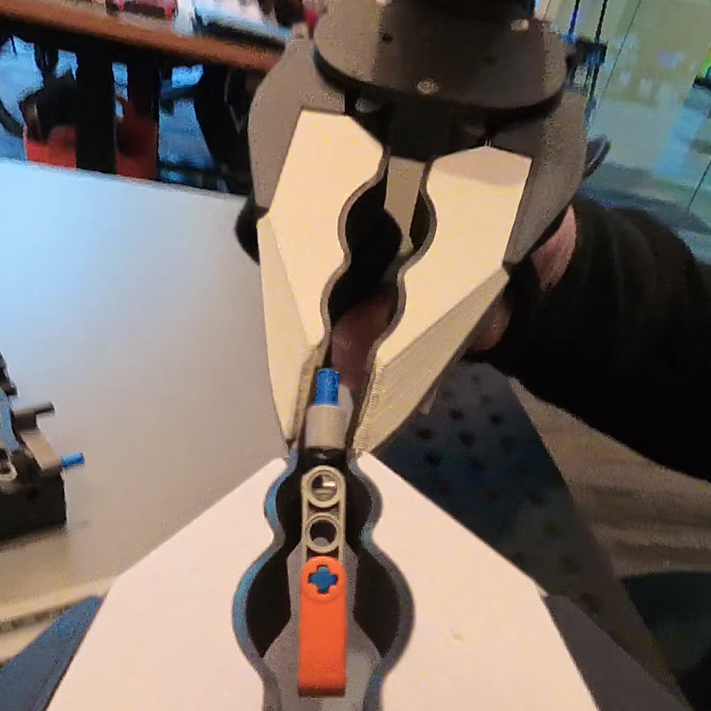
(1) Roughly how far is pixel [437, 686] from pixel [180, 298] in the actual scene? Give it in inches.
Solution: Roughly 16.7 inches
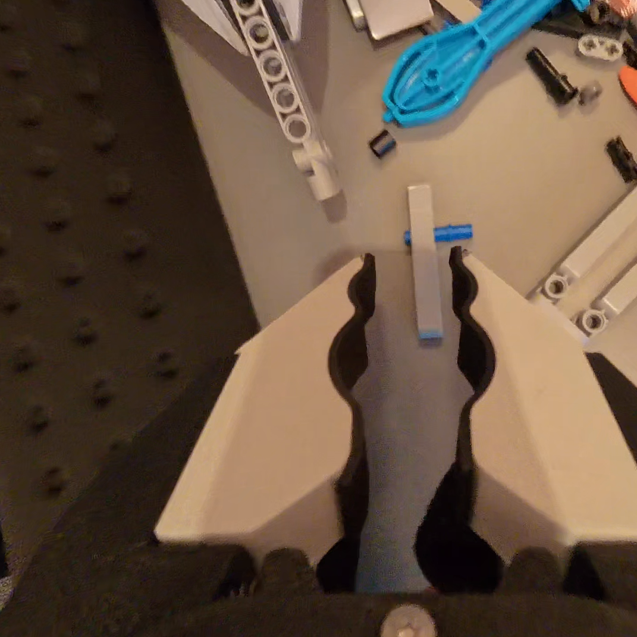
(2) Roughly how far is pixel [563, 515] from pixel [513, 122] in the actual scene? Give it in inches.
Solution: Roughly 5.7 inches
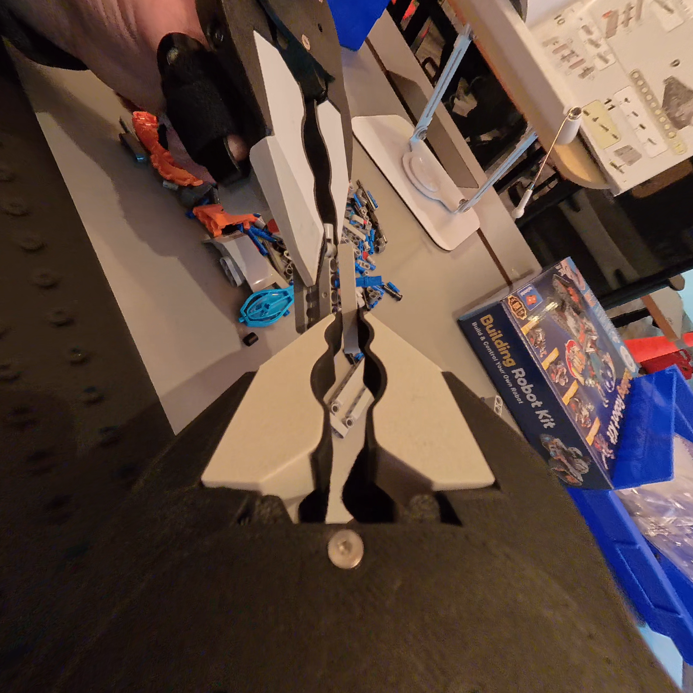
(3) Roughly how far is pixel [438, 72] from pixel [664, 458] in the actual scene? Give it in inches.
Solution: Roughly 102.8 inches
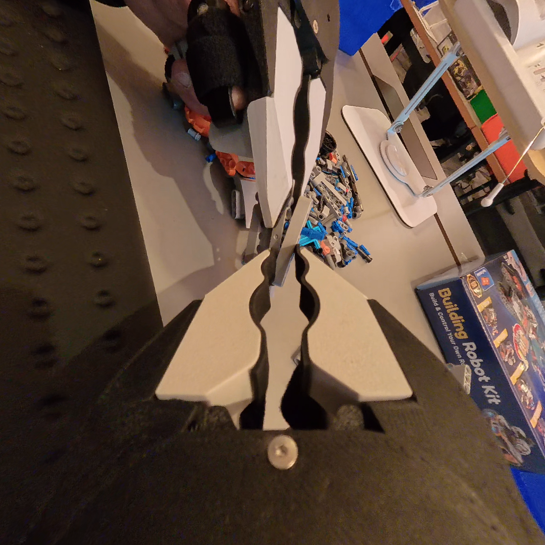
(4) Roughly how far is pixel [520, 482] from pixel [282, 93] in the actual scene? Give it in inches.
Solution: Roughly 17.9 inches
